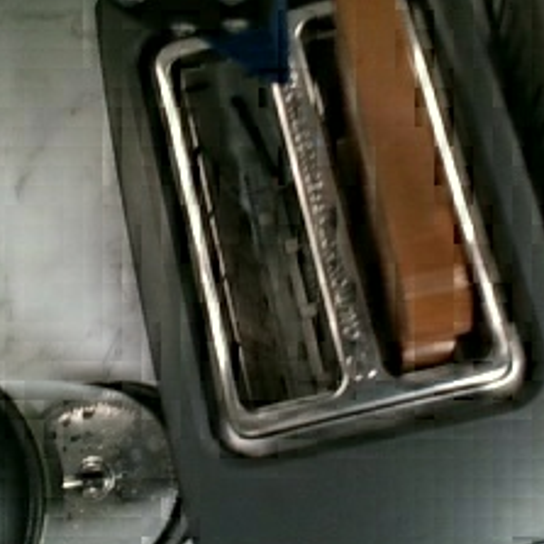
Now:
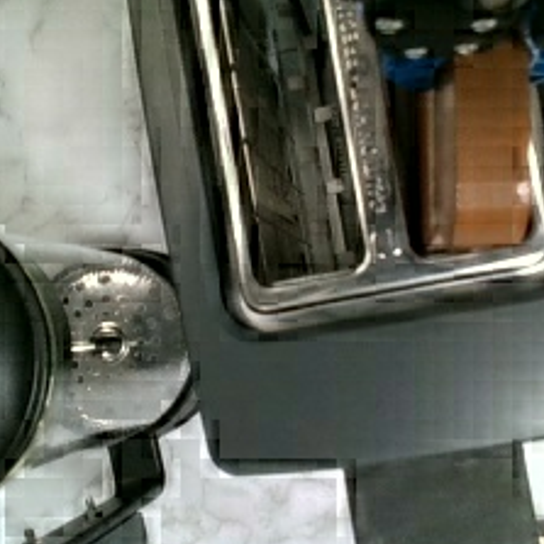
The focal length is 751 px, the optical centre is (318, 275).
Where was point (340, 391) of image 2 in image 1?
[326, 512]
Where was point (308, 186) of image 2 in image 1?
[284, 312]
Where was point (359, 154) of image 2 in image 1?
[331, 285]
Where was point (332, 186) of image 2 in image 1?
[307, 311]
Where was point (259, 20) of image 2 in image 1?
[232, 168]
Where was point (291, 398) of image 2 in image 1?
[279, 522]
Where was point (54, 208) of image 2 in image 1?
[38, 347]
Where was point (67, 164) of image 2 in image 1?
[51, 304]
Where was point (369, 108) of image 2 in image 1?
[337, 246]
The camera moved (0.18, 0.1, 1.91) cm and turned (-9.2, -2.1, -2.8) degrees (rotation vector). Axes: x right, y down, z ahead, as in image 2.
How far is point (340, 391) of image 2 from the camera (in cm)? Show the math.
In image 1: (326, 512)
Lens distortion: small
With the camera's turn undone = (326, 512) rotated by (9.2, 2.1, 2.8) degrees = (345, 386)
Disparity in x = 345 - 340 = 5 px, too small to triangulate
Depth by eye: about 22.2 cm
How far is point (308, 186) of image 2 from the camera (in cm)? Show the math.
In image 1: (284, 312)
Lens distortion: small
With the camera's turn undone = (284, 312) rotated by (9.2, 2.1, 2.8) degrees = (313, 190)
Disparity in x = 313 - 308 = 5 px, too small to triangulate
Depth by eye: about 35.3 cm
